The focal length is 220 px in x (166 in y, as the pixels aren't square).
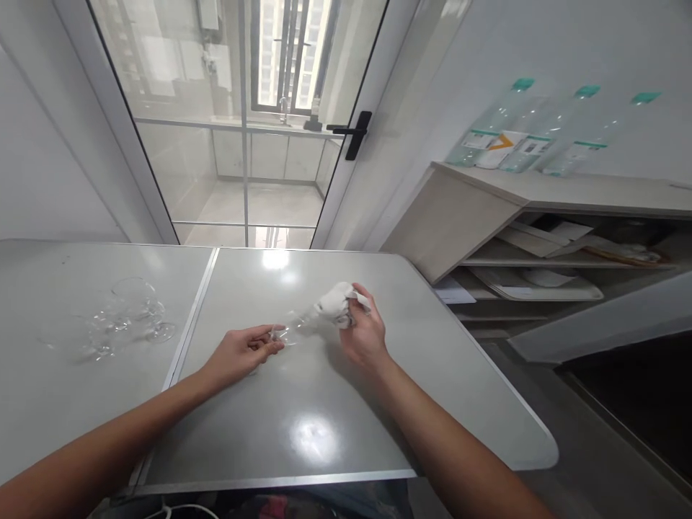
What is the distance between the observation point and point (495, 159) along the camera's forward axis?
0.710 m

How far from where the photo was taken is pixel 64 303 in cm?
31.4

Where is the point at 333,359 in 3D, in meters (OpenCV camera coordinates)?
(-0.024, 0.246, 0.421)

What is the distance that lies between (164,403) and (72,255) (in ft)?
1.878

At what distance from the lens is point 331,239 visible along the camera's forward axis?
1.134 meters

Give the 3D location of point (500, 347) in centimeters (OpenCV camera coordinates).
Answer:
(82.2, 65.2, 152.8)

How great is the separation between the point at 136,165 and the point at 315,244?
2.772ft

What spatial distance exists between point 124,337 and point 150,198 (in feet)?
2.306

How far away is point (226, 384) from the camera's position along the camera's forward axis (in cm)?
28.6

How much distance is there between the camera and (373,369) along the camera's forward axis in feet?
1.181

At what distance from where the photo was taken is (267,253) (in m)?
2.849

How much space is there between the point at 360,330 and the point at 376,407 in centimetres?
15.6

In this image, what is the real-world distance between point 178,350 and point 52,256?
49.2 centimetres

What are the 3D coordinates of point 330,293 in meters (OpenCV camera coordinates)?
(-0.028, 0.081, 0.407)

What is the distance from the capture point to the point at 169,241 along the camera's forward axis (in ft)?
2.882

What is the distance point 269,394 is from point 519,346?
155.7cm

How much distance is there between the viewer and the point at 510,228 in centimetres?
84.8

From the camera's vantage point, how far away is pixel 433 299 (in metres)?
0.670
